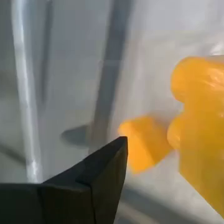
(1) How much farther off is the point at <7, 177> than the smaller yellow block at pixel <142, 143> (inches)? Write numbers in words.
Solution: Seventy-eight inches.
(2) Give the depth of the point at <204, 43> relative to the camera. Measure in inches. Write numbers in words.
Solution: Nine inches.
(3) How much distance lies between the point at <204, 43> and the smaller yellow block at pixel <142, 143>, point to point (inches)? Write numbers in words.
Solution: Six inches.
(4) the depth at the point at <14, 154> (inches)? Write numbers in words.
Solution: Eighty-three inches.
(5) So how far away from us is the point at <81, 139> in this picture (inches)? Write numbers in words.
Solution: Fourteen inches.
